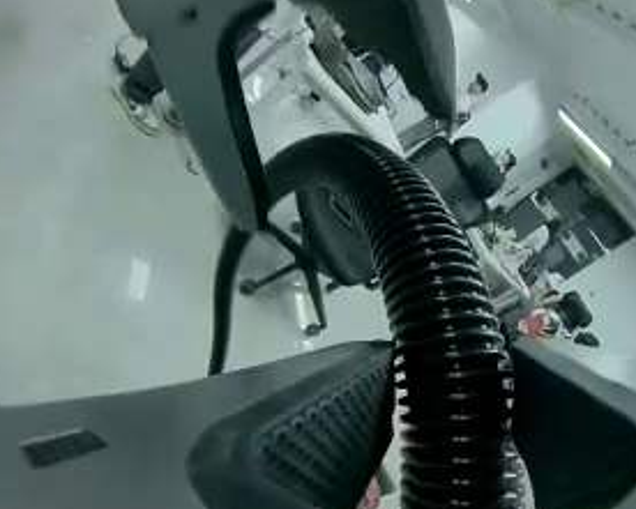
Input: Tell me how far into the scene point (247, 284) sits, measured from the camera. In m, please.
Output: Around 1.617 meters.
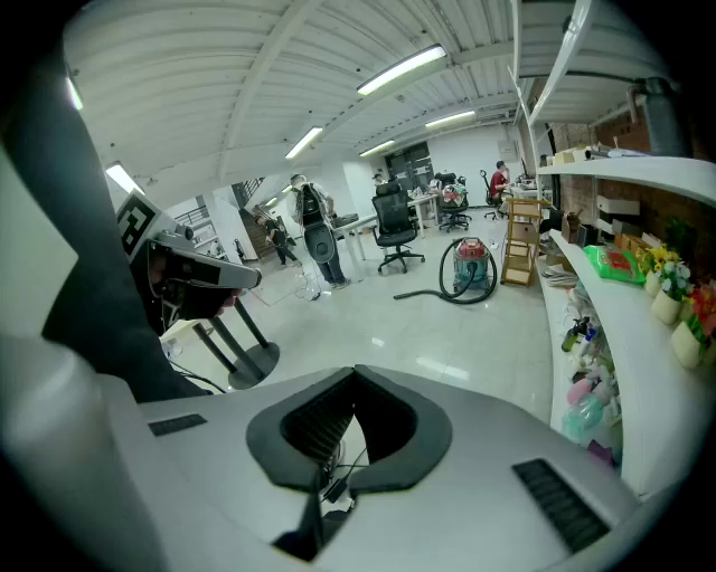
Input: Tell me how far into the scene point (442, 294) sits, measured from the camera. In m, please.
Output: Around 1.540 meters.
